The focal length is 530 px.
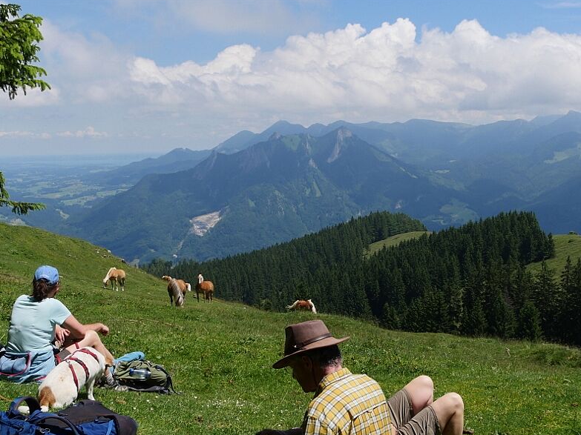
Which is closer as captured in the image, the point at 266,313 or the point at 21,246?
the point at 266,313

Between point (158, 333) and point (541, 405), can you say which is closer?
point (541, 405)

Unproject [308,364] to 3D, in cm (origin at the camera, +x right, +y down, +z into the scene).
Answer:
(20, 162, 573)

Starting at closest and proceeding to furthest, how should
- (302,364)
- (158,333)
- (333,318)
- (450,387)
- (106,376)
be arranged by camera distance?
(302,364) < (106,376) < (450,387) < (158,333) < (333,318)

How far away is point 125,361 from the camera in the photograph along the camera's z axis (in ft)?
48.7

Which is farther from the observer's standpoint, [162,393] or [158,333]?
[158,333]

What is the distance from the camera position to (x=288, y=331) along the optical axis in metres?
5.95

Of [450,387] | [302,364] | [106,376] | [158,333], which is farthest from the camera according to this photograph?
[158,333]

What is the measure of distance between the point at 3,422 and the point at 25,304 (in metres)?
3.90

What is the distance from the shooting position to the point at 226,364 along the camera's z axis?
59.2ft

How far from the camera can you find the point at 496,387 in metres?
16.6

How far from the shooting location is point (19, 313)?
37.9 ft

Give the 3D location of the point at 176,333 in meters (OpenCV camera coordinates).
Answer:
(-4.75, 4.88, 22.03)

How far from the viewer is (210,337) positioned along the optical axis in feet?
71.0

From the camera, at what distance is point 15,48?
14.6 meters

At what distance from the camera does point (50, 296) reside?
1208 cm

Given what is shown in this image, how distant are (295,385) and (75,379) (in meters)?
8.19

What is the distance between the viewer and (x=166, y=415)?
11212 millimetres

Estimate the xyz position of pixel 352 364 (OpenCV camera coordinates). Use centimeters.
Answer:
(247, 582, 2063)

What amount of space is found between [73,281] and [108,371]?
34398 mm

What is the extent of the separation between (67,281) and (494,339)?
1288 inches

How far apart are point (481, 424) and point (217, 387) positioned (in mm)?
7882

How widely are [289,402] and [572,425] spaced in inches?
284
